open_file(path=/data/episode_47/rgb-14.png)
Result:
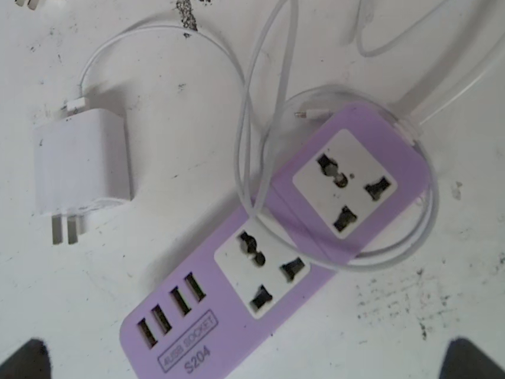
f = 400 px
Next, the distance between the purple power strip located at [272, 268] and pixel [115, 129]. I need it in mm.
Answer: 123 mm
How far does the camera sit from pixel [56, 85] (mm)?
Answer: 269 mm
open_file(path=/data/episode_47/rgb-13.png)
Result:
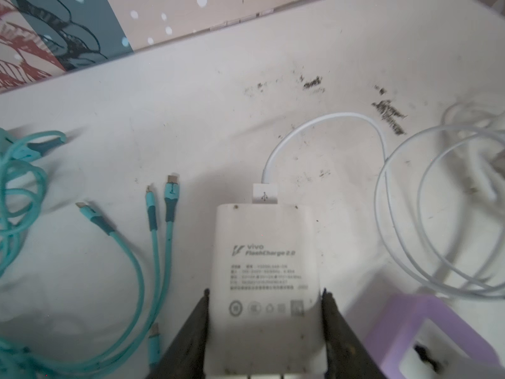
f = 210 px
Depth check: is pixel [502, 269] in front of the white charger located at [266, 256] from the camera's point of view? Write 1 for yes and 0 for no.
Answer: 0
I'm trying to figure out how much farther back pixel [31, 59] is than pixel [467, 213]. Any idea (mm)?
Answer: 98 mm
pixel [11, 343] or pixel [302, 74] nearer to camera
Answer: Pixel [11, 343]
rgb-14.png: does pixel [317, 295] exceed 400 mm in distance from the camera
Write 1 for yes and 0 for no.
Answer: 0
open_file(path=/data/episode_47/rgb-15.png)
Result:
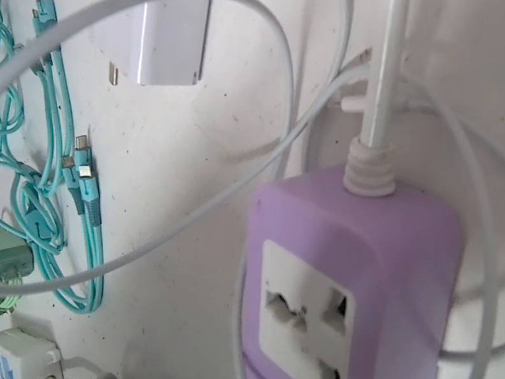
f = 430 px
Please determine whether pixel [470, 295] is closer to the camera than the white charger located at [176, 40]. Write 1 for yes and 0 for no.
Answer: 1
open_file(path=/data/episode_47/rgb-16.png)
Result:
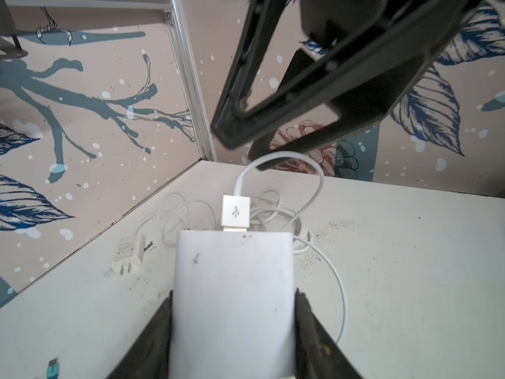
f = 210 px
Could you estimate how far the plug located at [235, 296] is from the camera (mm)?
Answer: 79 mm
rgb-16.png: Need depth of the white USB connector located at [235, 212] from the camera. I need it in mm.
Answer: 92 mm
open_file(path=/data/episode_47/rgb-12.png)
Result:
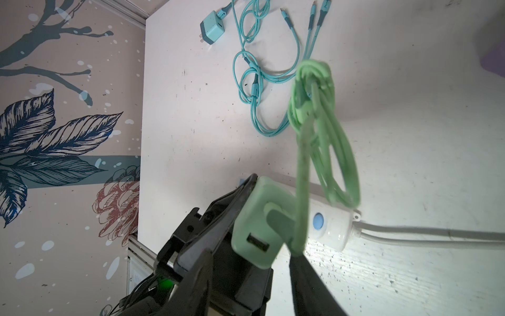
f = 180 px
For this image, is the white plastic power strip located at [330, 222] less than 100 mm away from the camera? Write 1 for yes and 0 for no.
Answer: 0
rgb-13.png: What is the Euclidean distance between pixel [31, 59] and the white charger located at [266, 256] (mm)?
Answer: 375 mm
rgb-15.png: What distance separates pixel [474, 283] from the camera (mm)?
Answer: 104 mm
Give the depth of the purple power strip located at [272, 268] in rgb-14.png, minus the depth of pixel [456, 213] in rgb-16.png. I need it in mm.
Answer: -195 mm
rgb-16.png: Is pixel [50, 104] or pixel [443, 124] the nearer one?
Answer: Pixel [50, 104]
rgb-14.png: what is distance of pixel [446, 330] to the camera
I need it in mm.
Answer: 192 mm
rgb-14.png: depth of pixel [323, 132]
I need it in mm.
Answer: 182 mm
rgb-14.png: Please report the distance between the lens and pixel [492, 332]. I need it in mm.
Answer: 187 mm
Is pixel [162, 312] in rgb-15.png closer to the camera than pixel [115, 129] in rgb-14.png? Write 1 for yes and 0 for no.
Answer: 0
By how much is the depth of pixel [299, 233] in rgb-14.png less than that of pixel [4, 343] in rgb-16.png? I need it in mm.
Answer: 90 mm
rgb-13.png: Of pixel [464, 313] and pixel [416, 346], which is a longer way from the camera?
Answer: Pixel [464, 313]
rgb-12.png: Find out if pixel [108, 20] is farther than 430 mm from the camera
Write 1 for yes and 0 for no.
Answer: 1
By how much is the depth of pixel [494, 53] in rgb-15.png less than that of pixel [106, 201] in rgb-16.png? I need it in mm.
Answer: 402 mm
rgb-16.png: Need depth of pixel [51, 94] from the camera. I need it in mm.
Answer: 376 mm
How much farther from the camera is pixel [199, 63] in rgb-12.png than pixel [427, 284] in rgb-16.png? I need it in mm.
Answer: 139 mm
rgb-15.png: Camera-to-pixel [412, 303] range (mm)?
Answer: 95 mm
